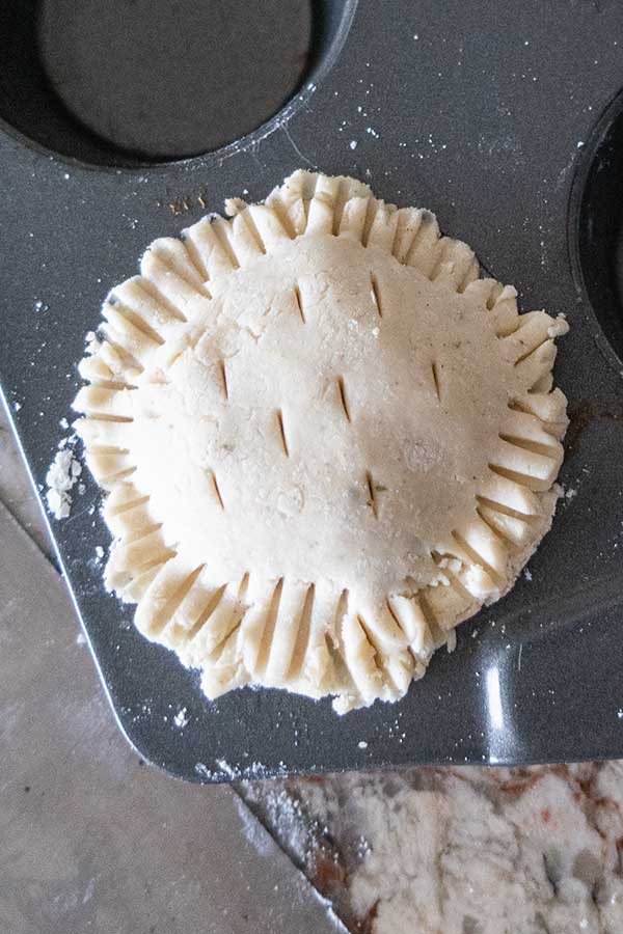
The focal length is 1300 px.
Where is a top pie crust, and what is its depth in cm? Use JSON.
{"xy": [320, 441], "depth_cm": 29.4}
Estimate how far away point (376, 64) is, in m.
0.33
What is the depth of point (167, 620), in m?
0.31
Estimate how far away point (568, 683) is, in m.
0.32
